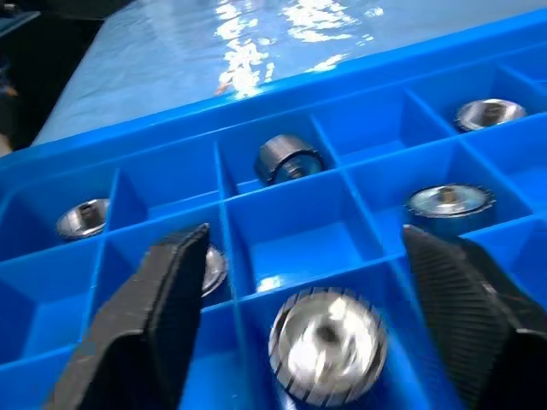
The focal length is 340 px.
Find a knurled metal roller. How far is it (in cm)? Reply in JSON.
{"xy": [285, 158], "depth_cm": 16.7}
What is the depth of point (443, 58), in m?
0.18
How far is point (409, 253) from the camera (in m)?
0.10
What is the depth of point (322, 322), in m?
0.11
